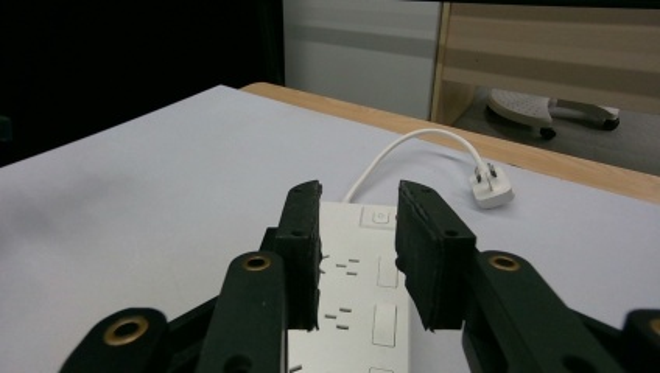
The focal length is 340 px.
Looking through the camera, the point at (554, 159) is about 42.3 cm away.
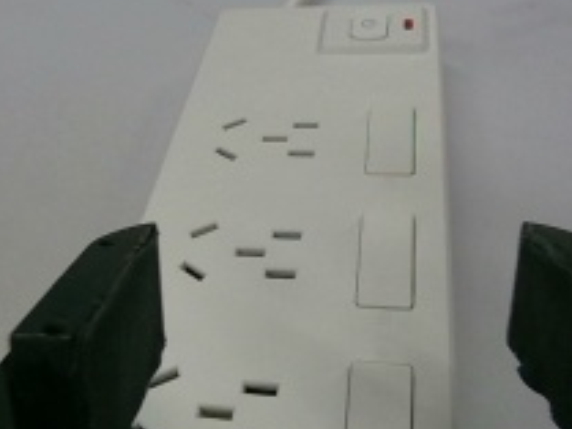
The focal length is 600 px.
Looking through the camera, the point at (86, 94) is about 25.3 cm away.
